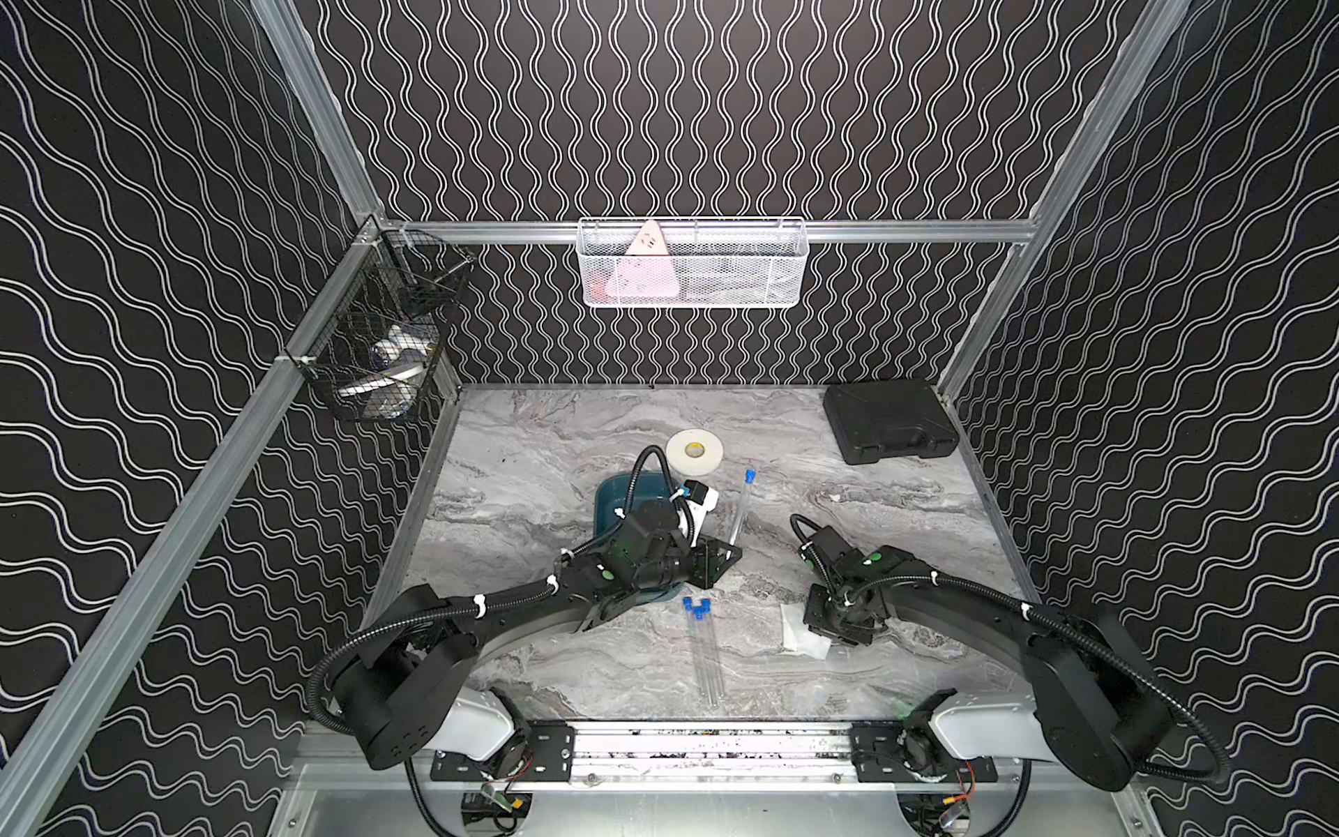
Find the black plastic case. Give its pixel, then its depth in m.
(873, 420), 1.110 m
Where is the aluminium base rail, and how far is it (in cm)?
(508, 752), 65.1 cm
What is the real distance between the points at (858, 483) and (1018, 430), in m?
0.318
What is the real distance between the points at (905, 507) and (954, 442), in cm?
17.2
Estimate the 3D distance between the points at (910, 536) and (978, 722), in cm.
45.4
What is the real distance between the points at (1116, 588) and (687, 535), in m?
0.646
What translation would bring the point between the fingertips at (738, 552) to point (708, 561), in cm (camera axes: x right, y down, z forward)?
-5.3, -0.7, -9.4
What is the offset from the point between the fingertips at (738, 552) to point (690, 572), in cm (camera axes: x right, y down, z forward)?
-7.7, 1.1, -8.2
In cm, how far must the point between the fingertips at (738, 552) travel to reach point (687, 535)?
13.8
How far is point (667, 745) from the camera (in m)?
0.776
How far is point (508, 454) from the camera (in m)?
1.111
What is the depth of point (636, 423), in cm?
116.6
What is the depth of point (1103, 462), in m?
0.803
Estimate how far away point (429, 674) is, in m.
0.433
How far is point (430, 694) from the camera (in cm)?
42.5
